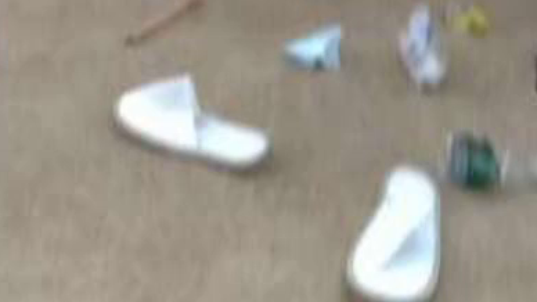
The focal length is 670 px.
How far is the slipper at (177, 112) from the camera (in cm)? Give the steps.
Real span ≈ 23.3 cm
Edges: (122, 94), (268, 143)
Span in the image = √((268 − 122)² + (143 − 94)²) = 154 px
Distance = focal length × real span / span in the image = 670 × 23.3 / 154 = 101.4 cm
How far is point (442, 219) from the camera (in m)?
0.914
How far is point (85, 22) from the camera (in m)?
1.333
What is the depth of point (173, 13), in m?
1.369
